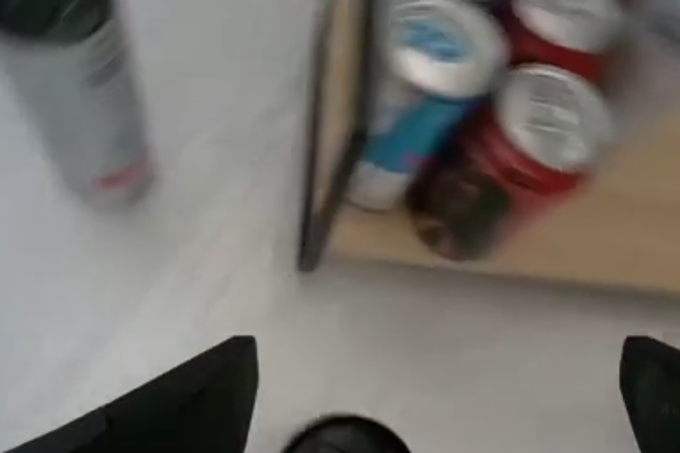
Input: I want to know how far the Coke can near [564, 13] is from the camera.
Options: 0.28 meters | 0.54 meters | 0.08 meters | 0.14 meters
Output: 0.28 meters
Input: Gripper needs to go left or right to reach the Coke can near [564, 13]?
Options: right | left
Output: right
